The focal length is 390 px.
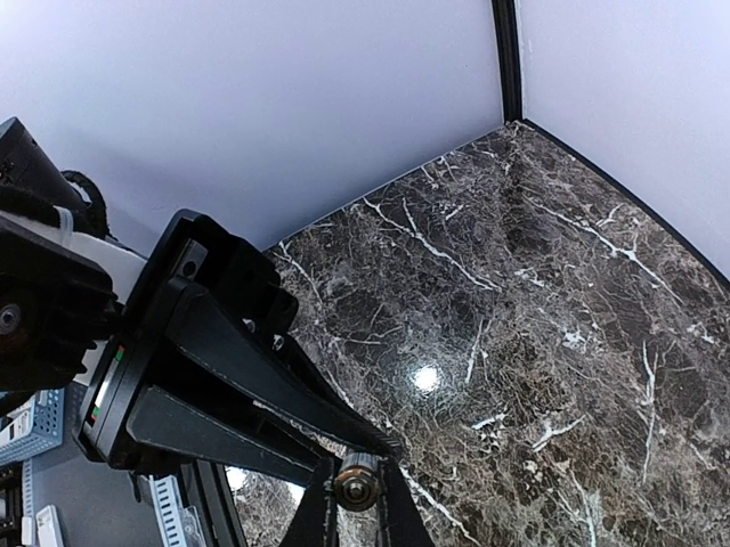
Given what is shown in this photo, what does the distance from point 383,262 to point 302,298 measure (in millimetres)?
129

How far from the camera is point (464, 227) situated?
1.842ft

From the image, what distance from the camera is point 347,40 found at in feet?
1.688

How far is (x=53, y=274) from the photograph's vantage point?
6.7 centimetres

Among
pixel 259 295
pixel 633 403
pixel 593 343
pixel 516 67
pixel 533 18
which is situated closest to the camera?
pixel 259 295

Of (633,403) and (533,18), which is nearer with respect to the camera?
(633,403)

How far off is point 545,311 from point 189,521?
52.7cm

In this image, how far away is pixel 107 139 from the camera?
1.514 ft

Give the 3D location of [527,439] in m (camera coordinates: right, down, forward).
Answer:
(0.186, 0.178, 0.367)

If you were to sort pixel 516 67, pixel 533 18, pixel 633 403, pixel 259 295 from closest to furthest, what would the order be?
pixel 259 295 → pixel 633 403 → pixel 533 18 → pixel 516 67

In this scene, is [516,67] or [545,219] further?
[516,67]

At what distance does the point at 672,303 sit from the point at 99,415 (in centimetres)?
57.1

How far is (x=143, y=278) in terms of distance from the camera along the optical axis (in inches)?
4.87

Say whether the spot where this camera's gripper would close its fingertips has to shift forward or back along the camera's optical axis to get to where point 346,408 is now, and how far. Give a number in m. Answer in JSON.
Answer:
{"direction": "forward", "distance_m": 0.031}

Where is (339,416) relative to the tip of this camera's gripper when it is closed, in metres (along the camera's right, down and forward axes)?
(-0.005, -0.011, 0.013)

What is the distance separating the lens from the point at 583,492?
31.2 centimetres

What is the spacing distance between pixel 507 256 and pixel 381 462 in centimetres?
47.4

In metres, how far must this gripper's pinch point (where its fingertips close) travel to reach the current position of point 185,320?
0.067

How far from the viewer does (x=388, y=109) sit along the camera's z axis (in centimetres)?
62.3

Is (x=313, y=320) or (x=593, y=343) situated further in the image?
(x=313, y=320)

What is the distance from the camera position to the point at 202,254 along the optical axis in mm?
135

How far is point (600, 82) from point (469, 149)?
26.7 cm

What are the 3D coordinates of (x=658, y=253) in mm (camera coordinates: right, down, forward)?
(426, -29, 432)

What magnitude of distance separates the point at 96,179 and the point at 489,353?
0.601 metres

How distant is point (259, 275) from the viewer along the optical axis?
0.530 feet

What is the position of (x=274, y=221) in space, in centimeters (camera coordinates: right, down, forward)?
(-14.2, -9.3, 68.0)

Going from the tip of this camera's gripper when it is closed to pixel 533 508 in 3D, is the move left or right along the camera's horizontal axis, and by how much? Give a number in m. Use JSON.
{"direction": "right", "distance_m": 0.183}
